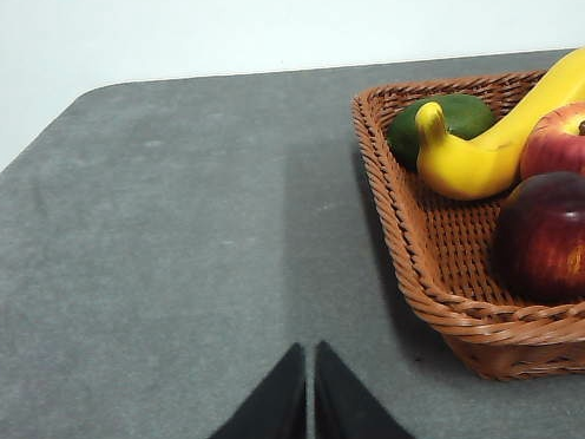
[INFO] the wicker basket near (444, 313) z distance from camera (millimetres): 209
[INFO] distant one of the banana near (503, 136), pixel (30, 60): pixel (30, 60)
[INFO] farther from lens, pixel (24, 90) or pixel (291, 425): pixel (24, 90)
